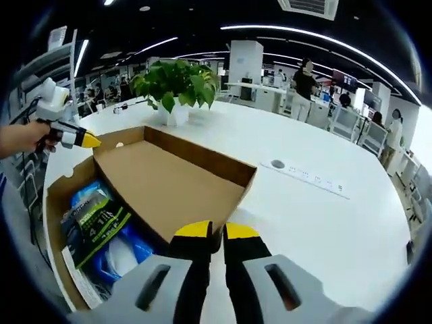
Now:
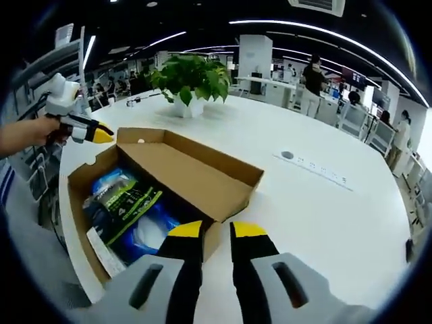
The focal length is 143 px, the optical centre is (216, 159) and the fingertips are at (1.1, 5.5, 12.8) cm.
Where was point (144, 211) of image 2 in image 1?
[112, 234]
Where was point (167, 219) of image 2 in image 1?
[135, 243]
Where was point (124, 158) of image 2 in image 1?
[100, 171]
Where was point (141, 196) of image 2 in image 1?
[111, 217]
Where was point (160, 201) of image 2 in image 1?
[128, 225]
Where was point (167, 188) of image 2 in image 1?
[134, 211]
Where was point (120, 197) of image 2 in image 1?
[93, 215]
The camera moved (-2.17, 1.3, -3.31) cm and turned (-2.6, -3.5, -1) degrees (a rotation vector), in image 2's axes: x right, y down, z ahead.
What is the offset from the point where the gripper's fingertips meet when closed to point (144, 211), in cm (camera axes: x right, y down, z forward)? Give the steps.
Match in image 1: (112, 234)
Lens distortion: too large to triangulate
Depth by eye: about 16.5 cm
Right of the camera: about -9.8 cm
Down from the camera: about 7.0 cm
Offset = (right, down, depth) - fingertips = (-9.8, 7.0, 16.5) - (1.1, 5.5, 12.8) = (-10.9, 1.5, 3.7) cm
Between the fingers? no
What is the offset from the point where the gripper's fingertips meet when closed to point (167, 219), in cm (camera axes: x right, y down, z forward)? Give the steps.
Match in image 1: (135, 243)
Lens distortion: too large to triangulate
Depth by eye: about 17.1 cm
Right of the camera: about -6.7 cm
Down from the camera: about 8.1 cm
Offset = (right, down, depth) - fingertips = (-6.7, 8.1, 17.1) - (1.1, 5.5, 12.8) = (-7.8, 2.6, 4.3) cm
Between the fingers? no
